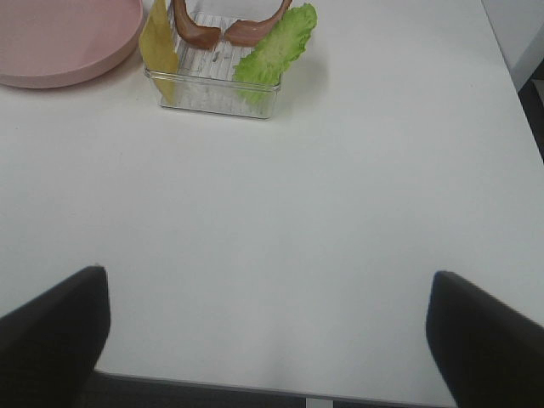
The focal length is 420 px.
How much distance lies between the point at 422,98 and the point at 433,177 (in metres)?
0.11

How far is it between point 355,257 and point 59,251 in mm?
242

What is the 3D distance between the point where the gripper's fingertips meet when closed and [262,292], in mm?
223

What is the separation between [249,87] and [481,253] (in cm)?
25.8

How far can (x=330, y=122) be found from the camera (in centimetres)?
45.1

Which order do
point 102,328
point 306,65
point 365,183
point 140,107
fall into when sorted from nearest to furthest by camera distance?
point 102,328 < point 365,183 < point 140,107 < point 306,65

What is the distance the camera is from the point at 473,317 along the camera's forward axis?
10.0 centimetres

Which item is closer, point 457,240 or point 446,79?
point 457,240

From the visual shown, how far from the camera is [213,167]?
0.41 metres

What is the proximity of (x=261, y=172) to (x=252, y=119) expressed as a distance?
2.76 inches

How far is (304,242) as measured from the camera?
1.202 feet

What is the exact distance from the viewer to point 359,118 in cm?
45.8

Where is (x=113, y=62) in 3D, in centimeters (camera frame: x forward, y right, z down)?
(45.1, -16.7, -13.3)

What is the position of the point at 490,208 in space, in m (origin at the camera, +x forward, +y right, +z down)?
(0.404, 0.206, 0.019)

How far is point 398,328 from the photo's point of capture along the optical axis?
1.084 feet

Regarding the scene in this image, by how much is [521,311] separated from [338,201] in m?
0.17

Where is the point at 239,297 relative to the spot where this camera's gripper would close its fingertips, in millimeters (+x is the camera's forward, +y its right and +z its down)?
(213, -26, 54)

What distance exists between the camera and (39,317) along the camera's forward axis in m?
0.09

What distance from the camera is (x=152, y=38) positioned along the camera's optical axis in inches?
16.02

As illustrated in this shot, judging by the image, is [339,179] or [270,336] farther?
[339,179]

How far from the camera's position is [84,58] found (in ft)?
1.54

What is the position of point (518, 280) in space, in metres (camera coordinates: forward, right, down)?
(0.363, 0.209, 0.078)

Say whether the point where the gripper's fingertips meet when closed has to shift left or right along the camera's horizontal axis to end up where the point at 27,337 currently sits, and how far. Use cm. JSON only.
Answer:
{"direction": "left", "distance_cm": 4.6}

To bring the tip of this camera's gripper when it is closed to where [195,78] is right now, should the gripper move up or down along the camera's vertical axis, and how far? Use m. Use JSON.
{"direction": "up", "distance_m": 0.135}

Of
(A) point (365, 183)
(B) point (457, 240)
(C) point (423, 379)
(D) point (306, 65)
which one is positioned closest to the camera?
(C) point (423, 379)

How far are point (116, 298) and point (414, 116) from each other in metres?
0.35

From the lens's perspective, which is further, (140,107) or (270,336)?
(140,107)
